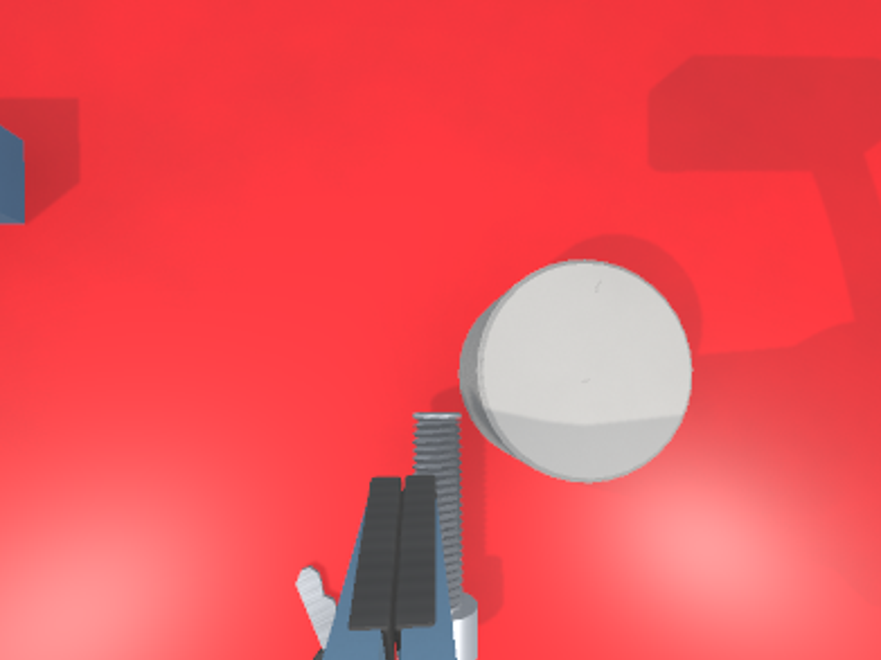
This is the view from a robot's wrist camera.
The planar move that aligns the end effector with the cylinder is 4.5 cm right and 0.9 cm up.
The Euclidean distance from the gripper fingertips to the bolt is 4.6 cm.
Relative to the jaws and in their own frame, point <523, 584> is 3.6 cm right, 7.2 cm down and 3.2 cm forward.
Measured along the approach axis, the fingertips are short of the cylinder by 3.5 cm.
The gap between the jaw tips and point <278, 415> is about 7.5 cm.
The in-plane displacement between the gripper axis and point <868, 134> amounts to 17.5 cm right and 6.1 cm up.
